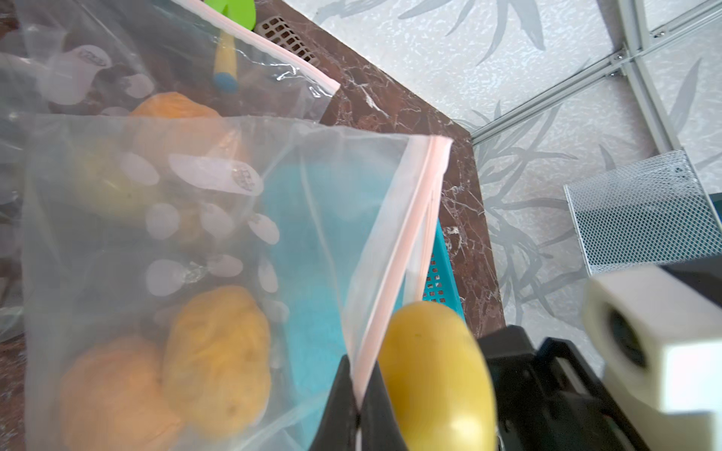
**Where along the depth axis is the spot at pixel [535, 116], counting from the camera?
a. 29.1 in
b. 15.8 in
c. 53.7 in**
a

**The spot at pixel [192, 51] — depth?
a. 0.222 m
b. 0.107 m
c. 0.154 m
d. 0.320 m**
a

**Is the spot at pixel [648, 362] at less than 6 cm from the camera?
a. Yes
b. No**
b

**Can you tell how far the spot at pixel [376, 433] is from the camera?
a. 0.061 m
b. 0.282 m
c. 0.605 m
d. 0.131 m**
a

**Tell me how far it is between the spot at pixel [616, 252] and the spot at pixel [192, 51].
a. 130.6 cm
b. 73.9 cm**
b

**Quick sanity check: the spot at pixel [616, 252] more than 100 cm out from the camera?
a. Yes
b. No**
b

